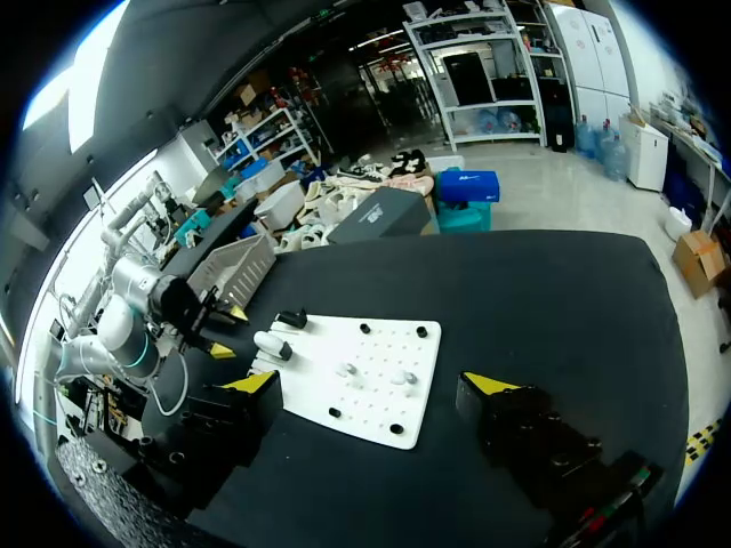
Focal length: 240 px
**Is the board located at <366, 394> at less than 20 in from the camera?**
Yep.

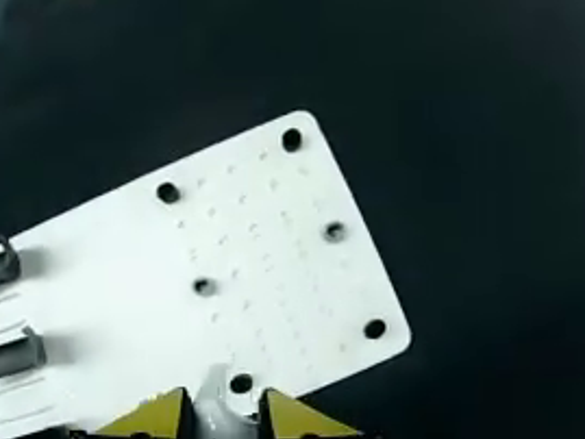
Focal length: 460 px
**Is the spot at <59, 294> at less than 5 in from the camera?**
Nope.

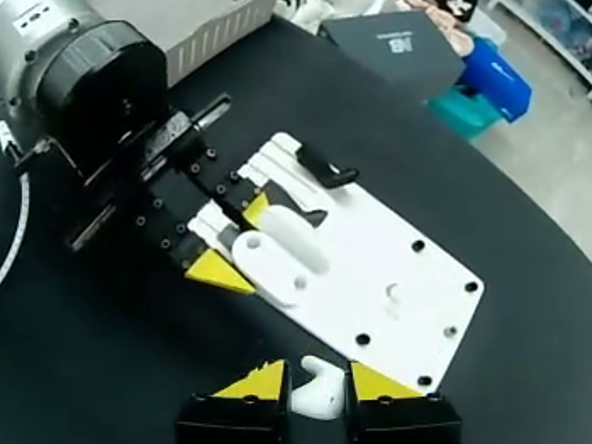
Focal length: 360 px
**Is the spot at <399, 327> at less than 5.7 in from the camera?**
Nope.

